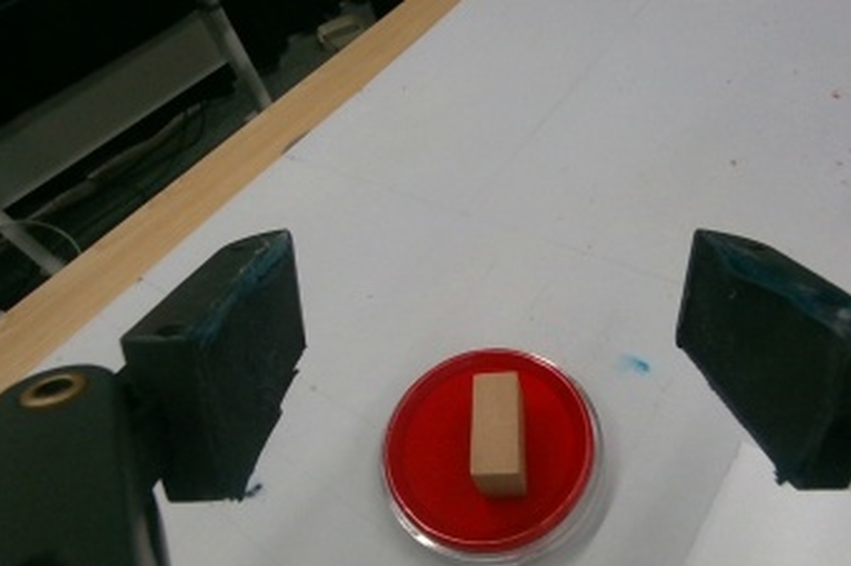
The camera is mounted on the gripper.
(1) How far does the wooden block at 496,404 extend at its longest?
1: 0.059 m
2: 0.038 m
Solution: 2
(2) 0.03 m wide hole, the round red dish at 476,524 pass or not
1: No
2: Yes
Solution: 1
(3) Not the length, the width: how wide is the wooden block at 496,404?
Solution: 0.017 m
